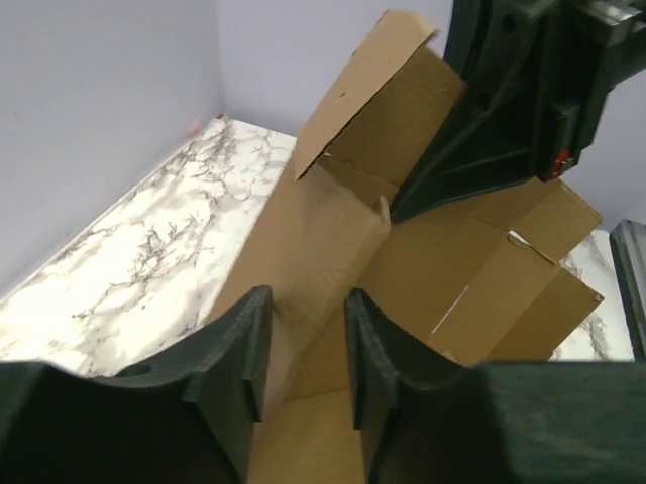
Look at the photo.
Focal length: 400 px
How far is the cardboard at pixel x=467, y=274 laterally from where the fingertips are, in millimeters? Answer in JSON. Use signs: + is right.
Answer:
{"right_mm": 132}
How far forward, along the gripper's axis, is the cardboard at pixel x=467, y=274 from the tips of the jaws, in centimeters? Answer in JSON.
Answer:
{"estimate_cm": 12.5}
